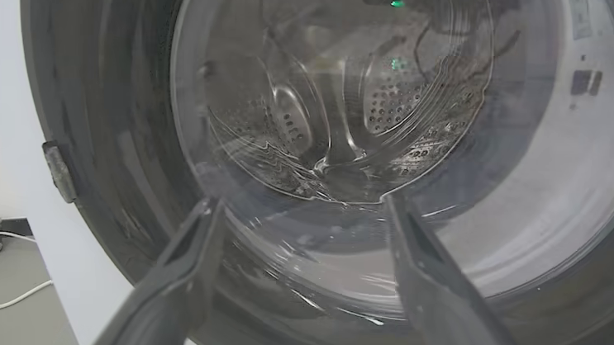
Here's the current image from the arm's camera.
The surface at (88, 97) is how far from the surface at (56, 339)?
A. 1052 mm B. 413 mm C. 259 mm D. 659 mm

D

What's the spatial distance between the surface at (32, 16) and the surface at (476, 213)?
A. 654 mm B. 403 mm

B

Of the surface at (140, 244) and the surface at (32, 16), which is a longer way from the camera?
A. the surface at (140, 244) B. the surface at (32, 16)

A

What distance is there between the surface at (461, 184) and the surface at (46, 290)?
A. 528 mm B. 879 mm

B

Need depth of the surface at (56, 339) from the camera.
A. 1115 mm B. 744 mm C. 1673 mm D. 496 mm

B

